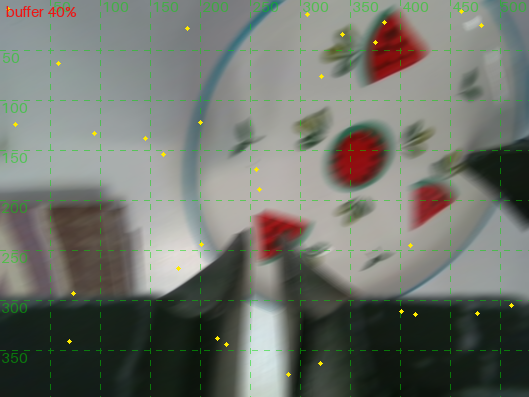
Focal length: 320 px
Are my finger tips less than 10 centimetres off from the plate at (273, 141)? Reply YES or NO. YES
